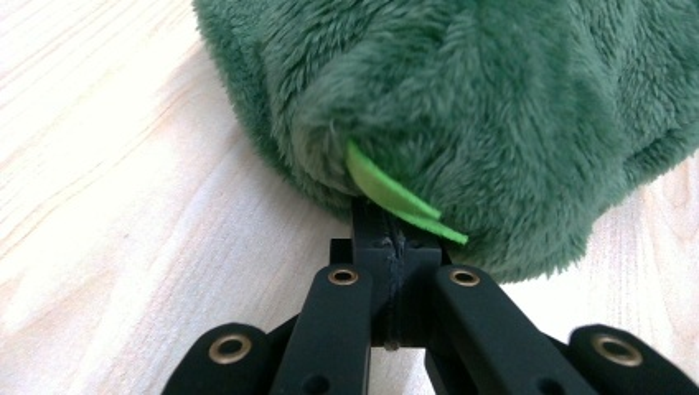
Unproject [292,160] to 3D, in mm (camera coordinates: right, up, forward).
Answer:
(-14, 9, 88)

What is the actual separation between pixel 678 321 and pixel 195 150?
0.556 feet

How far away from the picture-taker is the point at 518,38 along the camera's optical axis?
3.18 inches

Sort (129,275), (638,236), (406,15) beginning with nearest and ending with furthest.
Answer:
(406,15) < (129,275) < (638,236)

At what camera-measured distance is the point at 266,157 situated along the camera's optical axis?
118mm

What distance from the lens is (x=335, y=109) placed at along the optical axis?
7.0 cm

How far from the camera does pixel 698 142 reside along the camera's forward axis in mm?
83

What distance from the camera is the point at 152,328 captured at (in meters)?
0.097

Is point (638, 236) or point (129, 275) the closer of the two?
point (129, 275)

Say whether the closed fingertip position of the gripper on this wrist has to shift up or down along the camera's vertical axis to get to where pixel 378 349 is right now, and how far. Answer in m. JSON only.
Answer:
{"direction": "down", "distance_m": 0.036}

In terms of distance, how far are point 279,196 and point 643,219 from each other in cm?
13.3

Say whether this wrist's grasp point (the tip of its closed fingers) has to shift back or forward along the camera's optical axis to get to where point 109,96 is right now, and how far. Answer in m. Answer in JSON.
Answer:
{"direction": "forward", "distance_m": 0.018}

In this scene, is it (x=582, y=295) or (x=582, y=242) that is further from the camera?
(x=582, y=295)

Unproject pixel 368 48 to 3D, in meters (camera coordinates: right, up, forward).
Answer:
(0.005, 0.034, 0.082)

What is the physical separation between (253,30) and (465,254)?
0.075 meters

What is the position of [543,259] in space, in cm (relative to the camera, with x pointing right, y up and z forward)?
(4.5, -1.5, 8.2)

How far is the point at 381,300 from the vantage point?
0.254 ft

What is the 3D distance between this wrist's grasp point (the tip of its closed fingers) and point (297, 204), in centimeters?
2.8

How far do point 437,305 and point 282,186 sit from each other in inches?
2.75

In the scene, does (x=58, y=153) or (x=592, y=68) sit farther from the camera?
(x=58, y=153)

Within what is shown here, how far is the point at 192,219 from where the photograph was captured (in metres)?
0.113

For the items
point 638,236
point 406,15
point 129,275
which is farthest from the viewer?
point 638,236

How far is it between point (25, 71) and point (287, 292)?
12.9 cm

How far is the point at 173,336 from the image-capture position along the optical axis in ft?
0.319

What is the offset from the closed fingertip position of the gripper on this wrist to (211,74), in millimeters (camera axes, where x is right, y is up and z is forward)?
(-64, 55, 28)

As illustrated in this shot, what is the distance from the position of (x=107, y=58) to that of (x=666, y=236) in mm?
221

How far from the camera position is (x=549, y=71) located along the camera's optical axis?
0.274ft
